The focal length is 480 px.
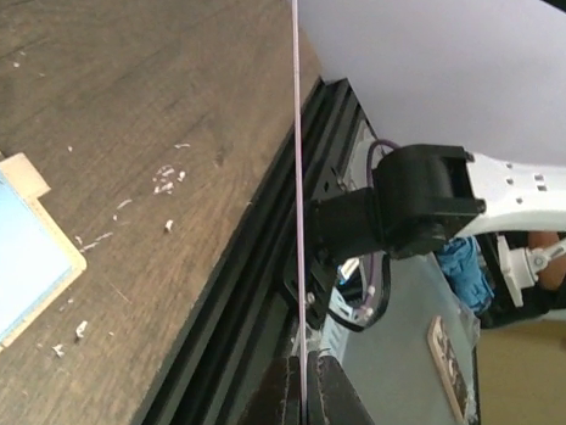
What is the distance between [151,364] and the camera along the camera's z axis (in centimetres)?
27.1

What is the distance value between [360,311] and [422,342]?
0.201m

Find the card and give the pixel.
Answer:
[296,158]

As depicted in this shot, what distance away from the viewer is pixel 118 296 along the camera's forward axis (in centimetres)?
26.6

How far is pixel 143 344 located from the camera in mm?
270

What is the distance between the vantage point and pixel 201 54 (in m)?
0.402

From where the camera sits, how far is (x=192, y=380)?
0.296 meters

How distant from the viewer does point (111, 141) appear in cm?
29.2

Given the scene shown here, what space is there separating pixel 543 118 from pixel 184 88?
0.528 meters

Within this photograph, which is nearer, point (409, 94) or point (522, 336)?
point (409, 94)

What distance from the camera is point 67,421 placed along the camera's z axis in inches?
8.76

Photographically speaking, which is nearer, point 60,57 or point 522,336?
point 60,57

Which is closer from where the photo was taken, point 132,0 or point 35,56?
point 35,56

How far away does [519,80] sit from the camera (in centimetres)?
63.2

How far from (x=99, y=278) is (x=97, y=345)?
35 millimetres

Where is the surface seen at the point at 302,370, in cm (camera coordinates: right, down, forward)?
(0.3, 2.8, 8.4)

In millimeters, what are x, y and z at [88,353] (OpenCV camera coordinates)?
(-97, 71, 241)

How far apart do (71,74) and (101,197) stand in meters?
0.075
